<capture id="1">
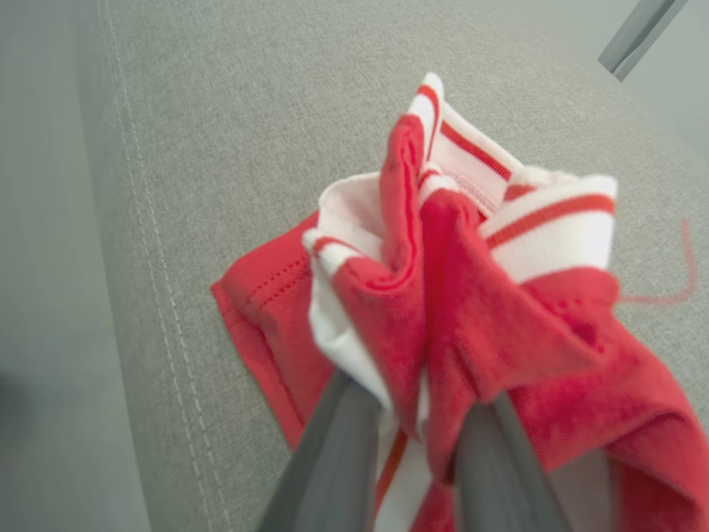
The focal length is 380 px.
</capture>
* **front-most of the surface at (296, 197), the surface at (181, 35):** the surface at (296, 197)
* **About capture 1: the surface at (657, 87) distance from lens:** 58.4 cm
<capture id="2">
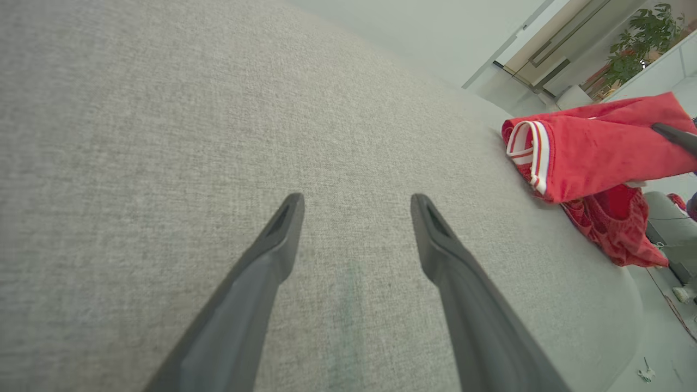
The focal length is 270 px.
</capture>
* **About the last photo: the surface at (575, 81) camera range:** 331.1 cm
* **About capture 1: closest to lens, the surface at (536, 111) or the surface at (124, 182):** the surface at (124, 182)
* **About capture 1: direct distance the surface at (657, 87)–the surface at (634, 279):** 62.8 cm
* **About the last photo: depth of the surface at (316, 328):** 10.9 cm
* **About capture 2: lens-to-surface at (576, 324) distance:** 23.5 cm
